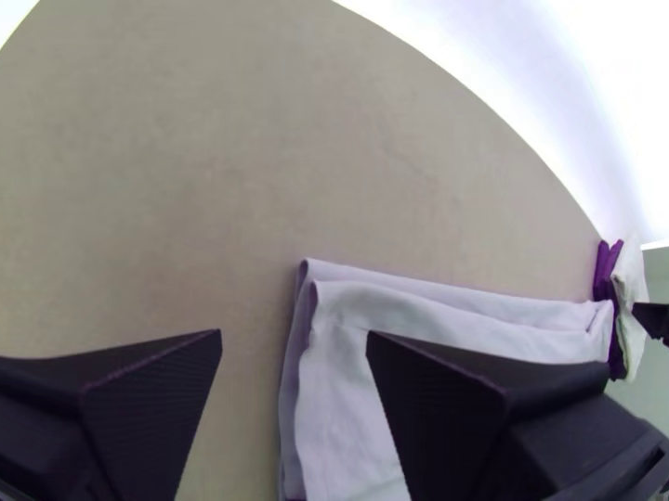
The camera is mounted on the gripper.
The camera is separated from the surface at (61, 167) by 11.2 cm.
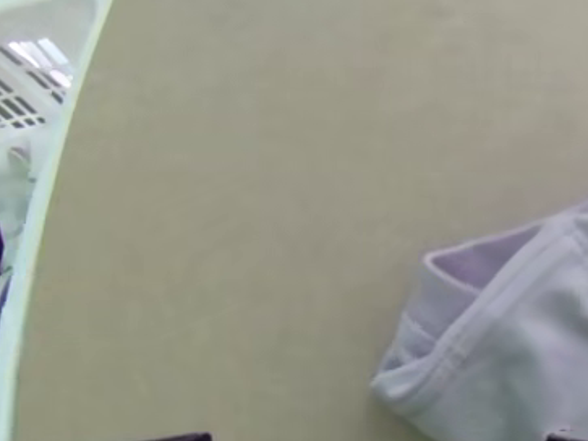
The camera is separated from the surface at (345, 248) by 21.2 cm.
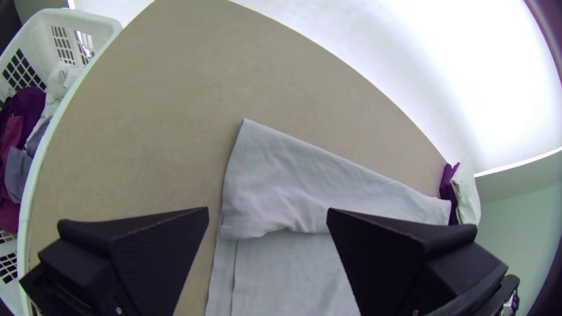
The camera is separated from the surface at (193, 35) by 23.9 cm.
